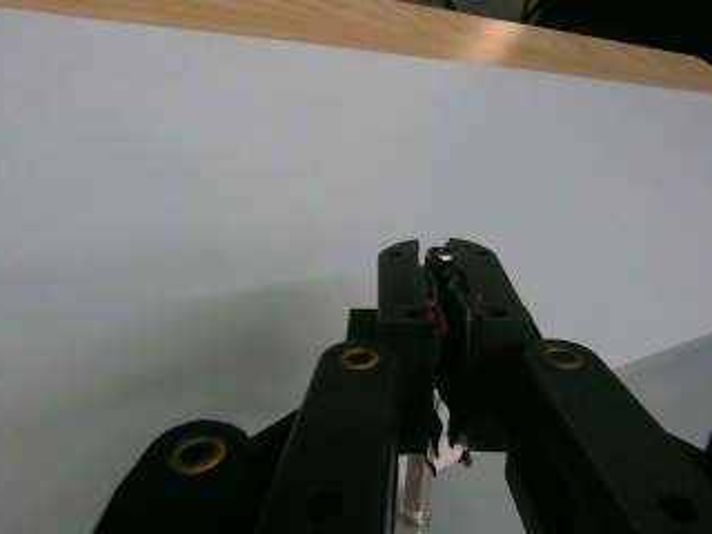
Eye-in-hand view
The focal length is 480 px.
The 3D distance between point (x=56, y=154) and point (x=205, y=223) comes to 5 cm.
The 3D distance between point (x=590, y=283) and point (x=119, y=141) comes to 18 cm.
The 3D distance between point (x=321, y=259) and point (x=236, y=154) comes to 5 cm.
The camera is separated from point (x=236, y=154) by 17 cm.
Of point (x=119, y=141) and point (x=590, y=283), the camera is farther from point (x=590, y=283).
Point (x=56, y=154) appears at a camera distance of 15 cm.
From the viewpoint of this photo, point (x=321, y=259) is 16 cm away.
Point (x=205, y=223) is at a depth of 15 cm.
